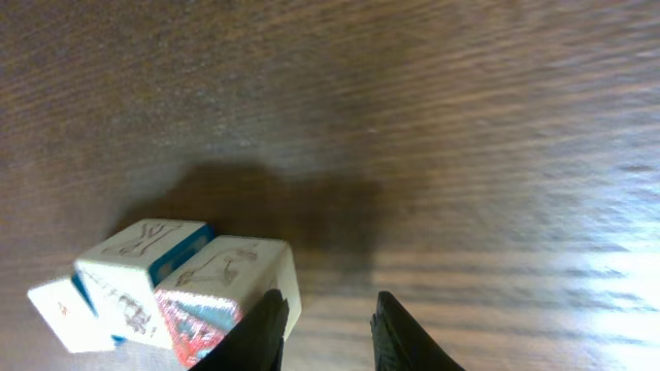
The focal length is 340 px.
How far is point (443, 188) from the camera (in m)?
0.089
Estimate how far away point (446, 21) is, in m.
0.075
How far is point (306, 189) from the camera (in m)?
0.102
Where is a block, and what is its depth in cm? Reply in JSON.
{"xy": [122, 268], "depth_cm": 9.4}
